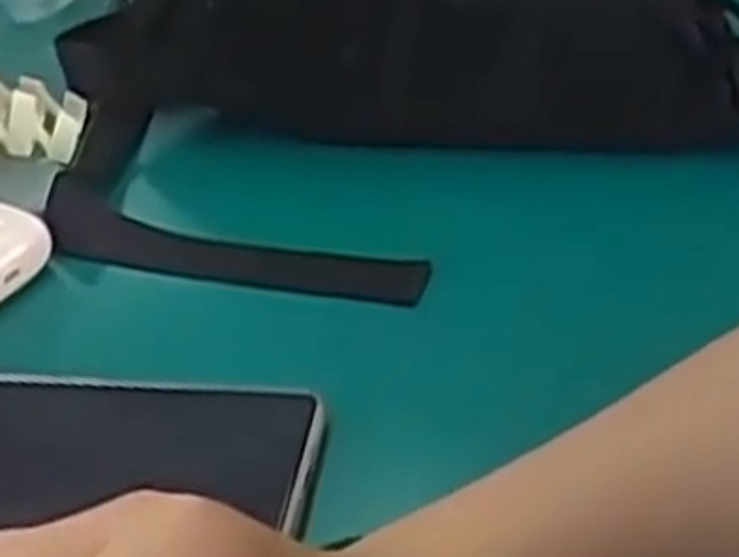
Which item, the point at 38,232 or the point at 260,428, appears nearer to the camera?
the point at 260,428

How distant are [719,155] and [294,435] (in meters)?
0.23

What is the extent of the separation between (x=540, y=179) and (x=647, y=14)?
0.09 metres

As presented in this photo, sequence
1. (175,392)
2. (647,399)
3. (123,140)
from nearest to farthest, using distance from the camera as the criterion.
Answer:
(647,399)
(175,392)
(123,140)

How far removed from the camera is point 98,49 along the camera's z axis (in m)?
0.64

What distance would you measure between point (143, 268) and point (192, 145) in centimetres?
9.1

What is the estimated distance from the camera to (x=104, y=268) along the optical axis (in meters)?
0.57

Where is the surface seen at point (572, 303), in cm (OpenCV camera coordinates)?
(8.3, 1.0, 55.6)

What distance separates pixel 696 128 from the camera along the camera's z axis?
586mm

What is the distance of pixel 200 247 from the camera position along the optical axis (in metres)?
0.57

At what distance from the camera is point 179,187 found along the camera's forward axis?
1.996 ft

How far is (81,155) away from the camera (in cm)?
68.8

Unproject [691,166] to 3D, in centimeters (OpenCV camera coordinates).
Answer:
(13.8, -4.8, 58.0)

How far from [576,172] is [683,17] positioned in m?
0.09

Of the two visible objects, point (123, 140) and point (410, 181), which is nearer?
point (410, 181)

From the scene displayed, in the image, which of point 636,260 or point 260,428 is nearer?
point 260,428

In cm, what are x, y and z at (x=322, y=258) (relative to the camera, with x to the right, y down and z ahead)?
(-1.9, -0.8, 56.3)

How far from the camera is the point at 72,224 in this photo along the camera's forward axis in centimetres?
57.7

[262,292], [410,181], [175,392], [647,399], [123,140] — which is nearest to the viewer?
[647,399]

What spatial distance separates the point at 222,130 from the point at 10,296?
0.14 m

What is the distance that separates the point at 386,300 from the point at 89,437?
0.406ft

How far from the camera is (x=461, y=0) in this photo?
0.58 metres

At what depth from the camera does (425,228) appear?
0.56 m
